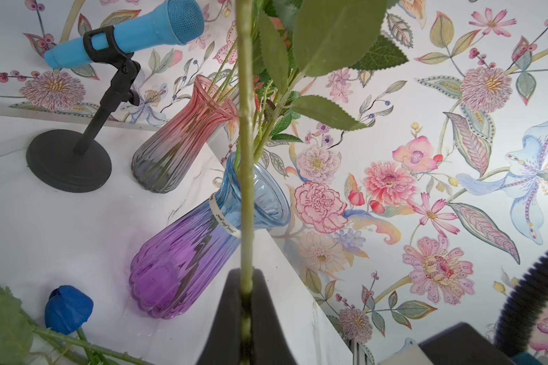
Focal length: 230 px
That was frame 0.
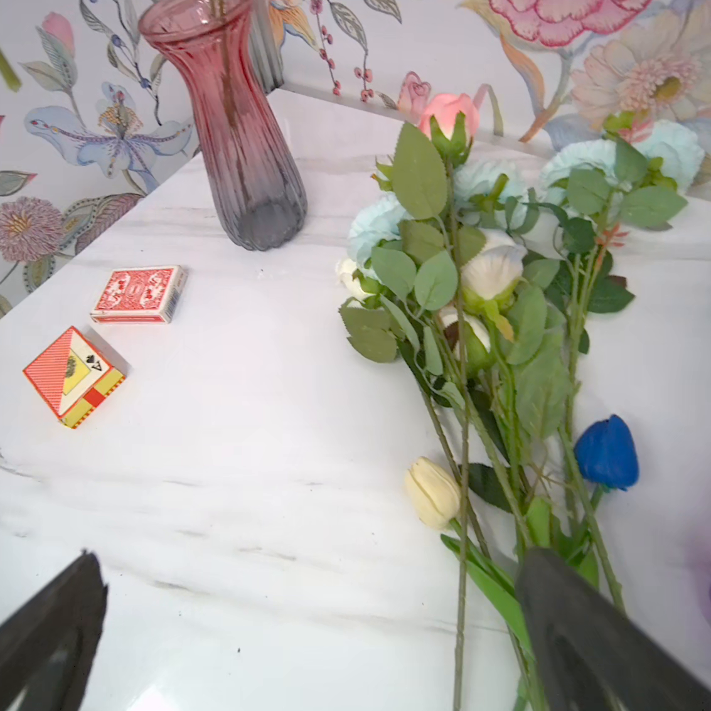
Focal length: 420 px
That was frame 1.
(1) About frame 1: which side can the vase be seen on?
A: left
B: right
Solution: A
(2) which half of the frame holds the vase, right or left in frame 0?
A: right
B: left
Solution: B
